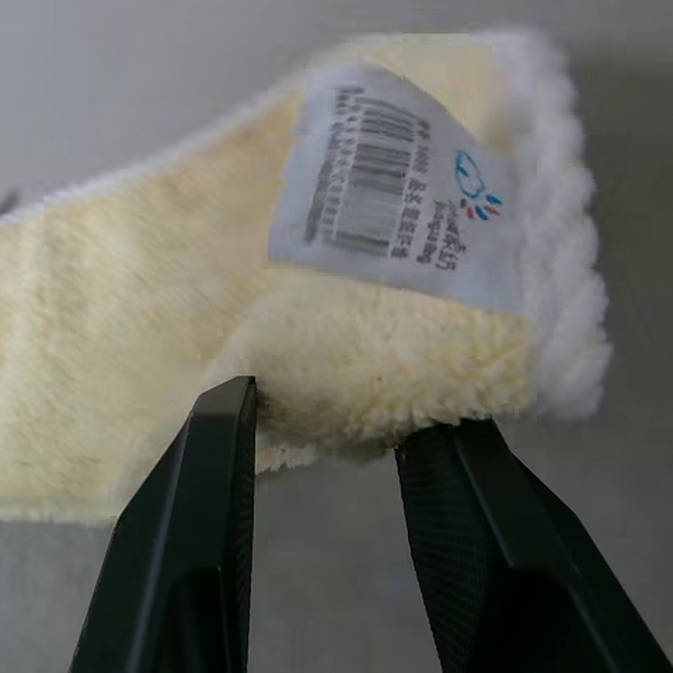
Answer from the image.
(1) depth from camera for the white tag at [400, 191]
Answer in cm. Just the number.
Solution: 8.3
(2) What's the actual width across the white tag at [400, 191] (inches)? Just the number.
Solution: 1.5
